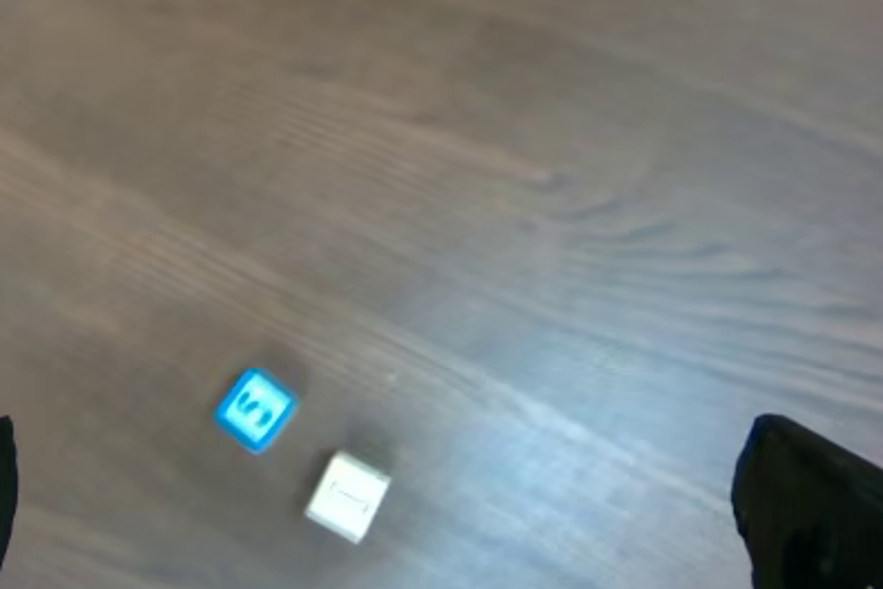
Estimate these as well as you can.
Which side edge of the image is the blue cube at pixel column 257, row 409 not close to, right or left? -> right
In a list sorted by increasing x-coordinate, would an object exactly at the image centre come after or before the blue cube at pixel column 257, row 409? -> after
